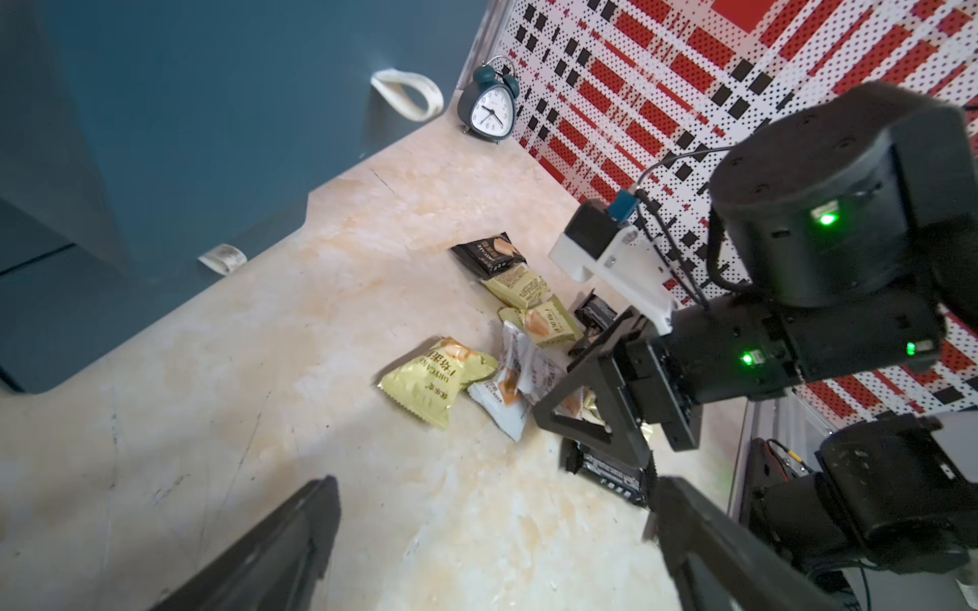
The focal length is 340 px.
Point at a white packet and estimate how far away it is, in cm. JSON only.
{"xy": [494, 393], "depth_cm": 26.8}
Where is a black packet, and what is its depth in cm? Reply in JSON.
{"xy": [487, 255], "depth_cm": 37.3}
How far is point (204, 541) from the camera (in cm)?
16.6
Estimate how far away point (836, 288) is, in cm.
13.8
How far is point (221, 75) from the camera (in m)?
0.068
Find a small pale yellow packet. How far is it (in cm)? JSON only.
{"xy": [521, 287], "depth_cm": 34.8}
